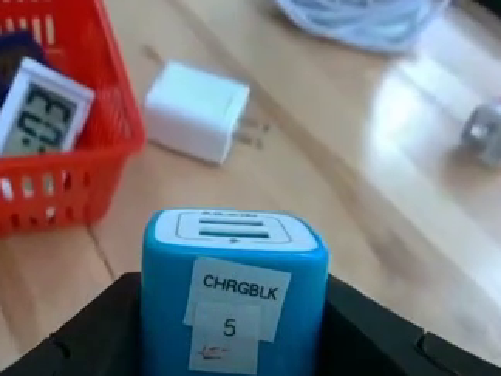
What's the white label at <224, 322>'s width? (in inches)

Somewhere near 0.4 in.

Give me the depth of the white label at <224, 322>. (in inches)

Close to 3.3 in.

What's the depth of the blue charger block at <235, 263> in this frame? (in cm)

8.3 cm or so.

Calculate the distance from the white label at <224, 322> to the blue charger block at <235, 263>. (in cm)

Around 1.0 cm, point to point.

